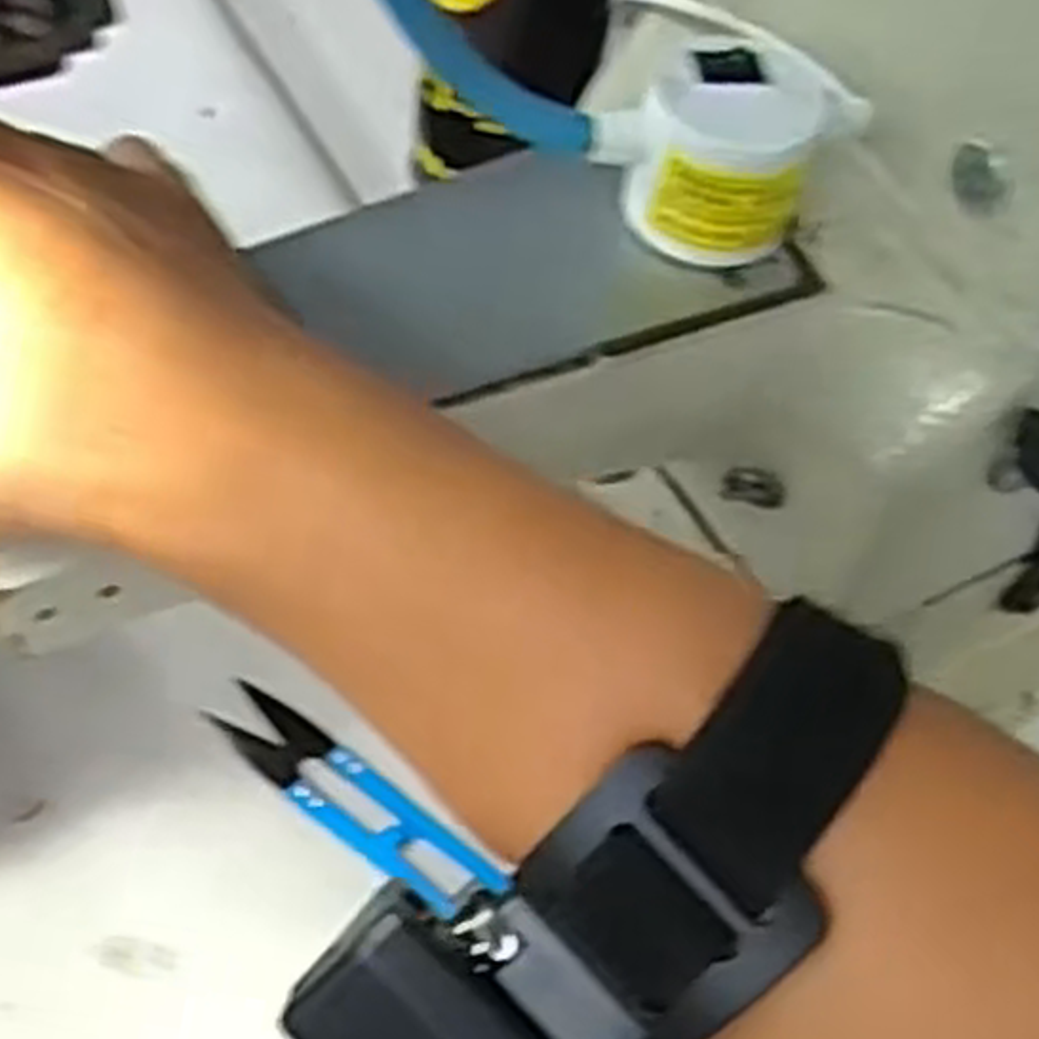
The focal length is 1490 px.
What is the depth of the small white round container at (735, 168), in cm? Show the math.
Edges: (595, 129), (845, 129)
True size ≈ 5.1 cm
Size in the image = 845 - 595 = 250 px
Distance from the camera = focal length * true size / size in the image = 1490 * 5.1 / 250 = 30.4 cm
